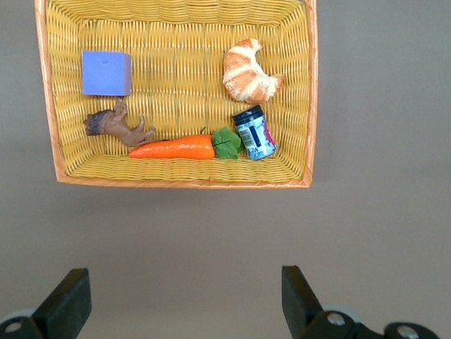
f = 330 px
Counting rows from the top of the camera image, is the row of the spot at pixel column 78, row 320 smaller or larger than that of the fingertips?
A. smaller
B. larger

B. larger

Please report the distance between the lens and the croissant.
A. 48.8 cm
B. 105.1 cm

A. 48.8 cm

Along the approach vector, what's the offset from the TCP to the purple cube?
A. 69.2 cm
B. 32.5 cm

B. 32.5 cm

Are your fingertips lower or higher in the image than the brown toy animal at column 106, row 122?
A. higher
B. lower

B. lower

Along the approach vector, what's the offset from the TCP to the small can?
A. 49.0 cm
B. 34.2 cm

B. 34.2 cm

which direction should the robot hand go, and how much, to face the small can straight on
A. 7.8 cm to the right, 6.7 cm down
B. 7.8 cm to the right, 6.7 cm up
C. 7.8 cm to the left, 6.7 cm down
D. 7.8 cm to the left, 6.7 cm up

B. 7.8 cm to the right, 6.7 cm up

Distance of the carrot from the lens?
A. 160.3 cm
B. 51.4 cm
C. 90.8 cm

B. 51.4 cm

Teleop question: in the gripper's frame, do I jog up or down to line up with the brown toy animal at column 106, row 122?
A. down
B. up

B. up

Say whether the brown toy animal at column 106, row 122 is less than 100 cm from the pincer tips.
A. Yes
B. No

A. Yes

